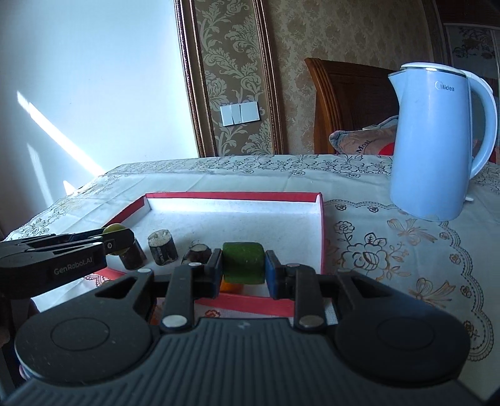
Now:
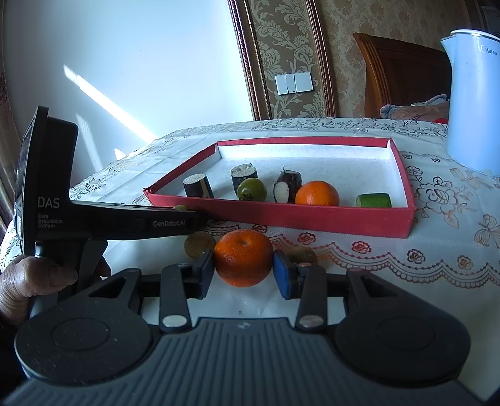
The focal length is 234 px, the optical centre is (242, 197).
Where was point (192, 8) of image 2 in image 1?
[142, 35]
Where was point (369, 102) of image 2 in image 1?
[318, 129]
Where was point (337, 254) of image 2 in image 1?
hidden
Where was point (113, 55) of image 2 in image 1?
[63, 83]
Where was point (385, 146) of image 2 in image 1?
[314, 200]
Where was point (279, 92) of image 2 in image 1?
[224, 123]
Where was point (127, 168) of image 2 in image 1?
[69, 211]
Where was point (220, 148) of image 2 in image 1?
[149, 200]
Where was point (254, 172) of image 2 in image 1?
[169, 240]
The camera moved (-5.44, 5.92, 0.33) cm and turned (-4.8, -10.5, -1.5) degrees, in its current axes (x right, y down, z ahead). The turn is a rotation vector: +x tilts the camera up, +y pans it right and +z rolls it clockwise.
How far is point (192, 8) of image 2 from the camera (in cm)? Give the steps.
In image 1: (142, 35)
Lens distortion: too large to triangulate
Depth by eye ≈ 75.4 cm
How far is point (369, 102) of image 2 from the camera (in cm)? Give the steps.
In image 1: (318, 129)
Lens distortion: too large to triangulate
Depth by eye ≈ 102.6 cm
